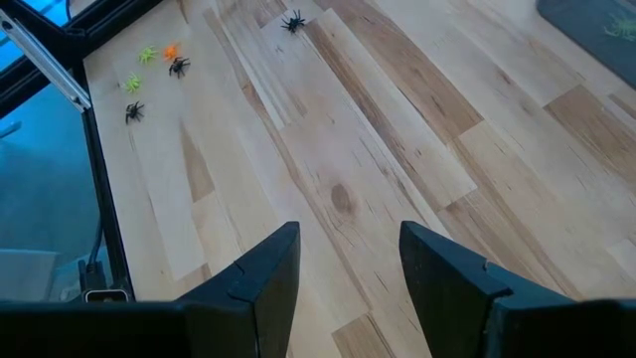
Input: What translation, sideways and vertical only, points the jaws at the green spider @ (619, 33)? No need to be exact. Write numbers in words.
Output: Two hundred forty-eight millimetres to the right, seventy-seven millimetres up.
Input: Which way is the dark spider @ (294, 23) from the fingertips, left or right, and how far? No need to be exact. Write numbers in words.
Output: Forty-eight millimetres to the left.
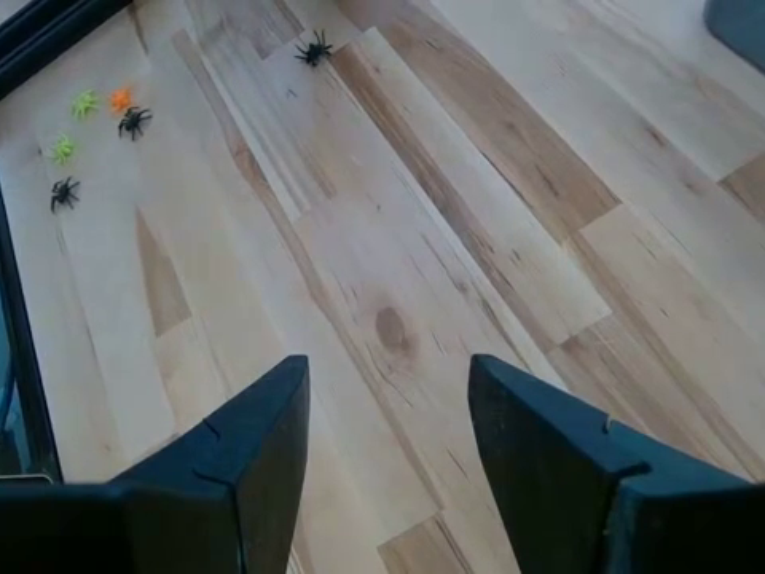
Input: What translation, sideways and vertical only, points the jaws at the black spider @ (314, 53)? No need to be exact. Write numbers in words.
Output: Thirty-eight millimetres to the left, eighty-six millimetres up.
